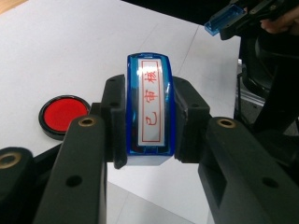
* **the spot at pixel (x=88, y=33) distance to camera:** 41 cm.
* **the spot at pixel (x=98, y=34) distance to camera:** 42 cm.
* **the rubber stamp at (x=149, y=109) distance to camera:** 10 cm.
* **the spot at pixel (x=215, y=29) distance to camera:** 31 cm.
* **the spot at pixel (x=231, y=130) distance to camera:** 8 cm.
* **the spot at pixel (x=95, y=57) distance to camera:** 37 cm.
